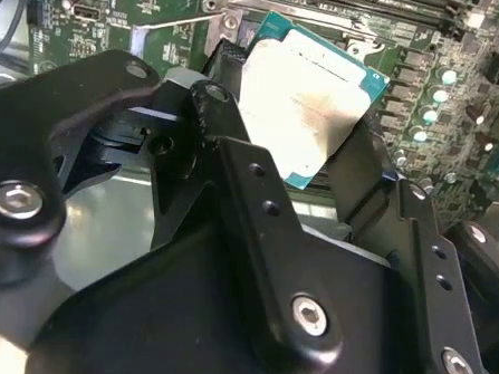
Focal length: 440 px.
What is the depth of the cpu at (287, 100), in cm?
15.1
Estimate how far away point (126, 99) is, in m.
0.099
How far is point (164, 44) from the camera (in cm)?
24.9
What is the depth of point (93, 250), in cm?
23.3
